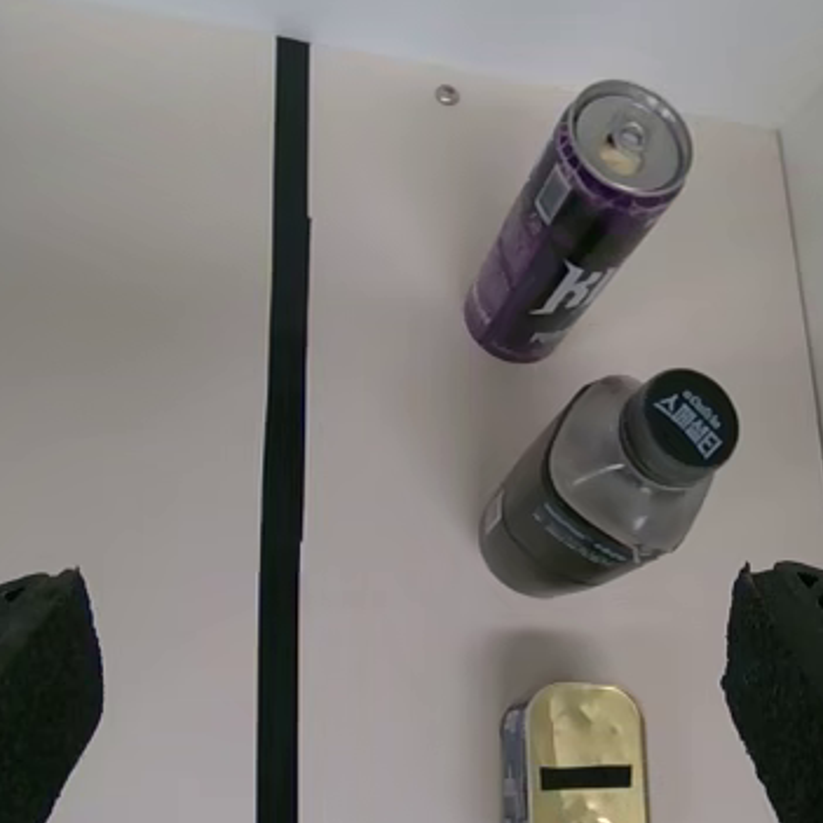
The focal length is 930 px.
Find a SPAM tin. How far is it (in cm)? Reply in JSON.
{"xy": [575, 805], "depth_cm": 39.8}
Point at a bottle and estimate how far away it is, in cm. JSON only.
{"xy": [575, 500], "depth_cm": 35.5}
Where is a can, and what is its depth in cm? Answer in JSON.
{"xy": [575, 223], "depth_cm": 38.3}
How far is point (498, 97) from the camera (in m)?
0.55
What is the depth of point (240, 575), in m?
0.43
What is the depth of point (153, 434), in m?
0.43
